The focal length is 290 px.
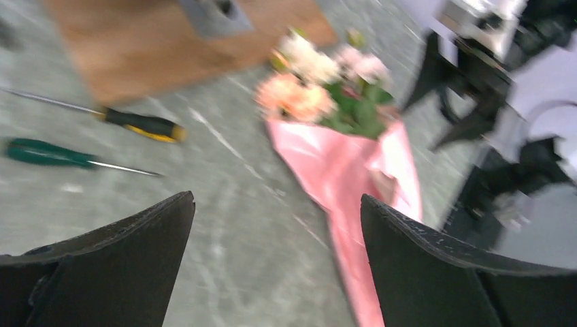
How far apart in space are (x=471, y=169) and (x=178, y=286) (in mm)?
607

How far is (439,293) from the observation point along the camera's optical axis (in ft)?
0.240

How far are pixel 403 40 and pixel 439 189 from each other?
1.180 ft

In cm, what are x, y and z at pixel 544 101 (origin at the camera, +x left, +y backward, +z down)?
(-63.2, -71.5, -15.8)

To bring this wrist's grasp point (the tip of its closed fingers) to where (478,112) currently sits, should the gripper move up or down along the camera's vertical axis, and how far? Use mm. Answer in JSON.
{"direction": "up", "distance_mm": 80}

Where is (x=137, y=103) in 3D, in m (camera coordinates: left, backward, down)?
(0.205, -0.400, -0.084)

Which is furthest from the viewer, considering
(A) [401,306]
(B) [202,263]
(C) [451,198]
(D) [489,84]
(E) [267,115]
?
(C) [451,198]

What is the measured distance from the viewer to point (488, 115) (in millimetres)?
346

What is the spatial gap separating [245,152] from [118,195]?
0.174m

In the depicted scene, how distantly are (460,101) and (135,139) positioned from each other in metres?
0.695

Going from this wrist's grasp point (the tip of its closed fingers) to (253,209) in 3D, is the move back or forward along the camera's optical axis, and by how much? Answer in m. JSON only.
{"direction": "forward", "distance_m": 0.265}

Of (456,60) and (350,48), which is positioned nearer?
(456,60)

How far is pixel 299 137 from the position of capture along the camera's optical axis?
424 millimetres

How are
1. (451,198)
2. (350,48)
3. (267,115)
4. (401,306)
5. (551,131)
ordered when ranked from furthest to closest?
(551,131) > (451,198) > (350,48) > (267,115) > (401,306)

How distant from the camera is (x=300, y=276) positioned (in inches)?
16.08

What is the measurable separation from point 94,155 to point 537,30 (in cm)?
53.4

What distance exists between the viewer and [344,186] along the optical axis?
448 mm

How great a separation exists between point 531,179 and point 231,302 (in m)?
0.543

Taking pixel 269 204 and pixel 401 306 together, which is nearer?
pixel 401 306

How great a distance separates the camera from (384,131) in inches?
19.25

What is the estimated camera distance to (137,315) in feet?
0.317

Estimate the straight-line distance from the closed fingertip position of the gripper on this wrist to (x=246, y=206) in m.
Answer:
0.270

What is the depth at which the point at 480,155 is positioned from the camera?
0.650m

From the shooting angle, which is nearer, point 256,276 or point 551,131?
point 256,276

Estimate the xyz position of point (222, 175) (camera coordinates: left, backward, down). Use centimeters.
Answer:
(9.2, -41.3, 1.4)

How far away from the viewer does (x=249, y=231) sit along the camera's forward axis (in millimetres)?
402

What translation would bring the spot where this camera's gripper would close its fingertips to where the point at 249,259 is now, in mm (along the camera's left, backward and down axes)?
(45, -241, 107)
